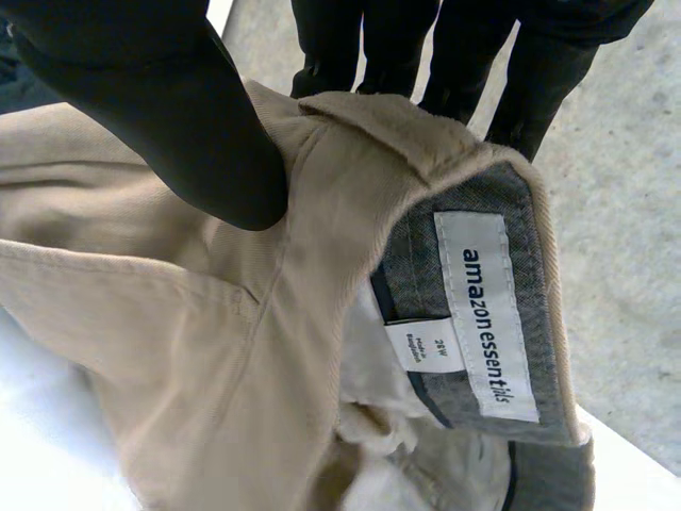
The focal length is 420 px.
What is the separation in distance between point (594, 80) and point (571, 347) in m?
0.376

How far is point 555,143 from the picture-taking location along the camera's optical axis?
1.955 feet

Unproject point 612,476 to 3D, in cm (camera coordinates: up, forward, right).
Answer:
(-29.2, 54.0, 35.8)

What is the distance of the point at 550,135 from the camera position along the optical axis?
0.600m

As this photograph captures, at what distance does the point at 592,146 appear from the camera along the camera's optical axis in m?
0.572

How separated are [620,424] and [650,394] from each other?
0.060 meters

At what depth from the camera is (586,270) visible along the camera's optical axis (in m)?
0.592

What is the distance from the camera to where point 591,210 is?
582 mm

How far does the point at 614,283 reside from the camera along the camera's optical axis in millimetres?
577

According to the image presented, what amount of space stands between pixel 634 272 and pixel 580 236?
8.1cm

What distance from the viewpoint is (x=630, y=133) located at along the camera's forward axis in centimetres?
54.7

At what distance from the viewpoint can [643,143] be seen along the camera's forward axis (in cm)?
54.2

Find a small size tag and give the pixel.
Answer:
(410, 342)

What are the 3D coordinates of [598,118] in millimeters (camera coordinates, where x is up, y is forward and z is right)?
(181, 564, 355)

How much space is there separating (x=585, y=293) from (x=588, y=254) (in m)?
0.055
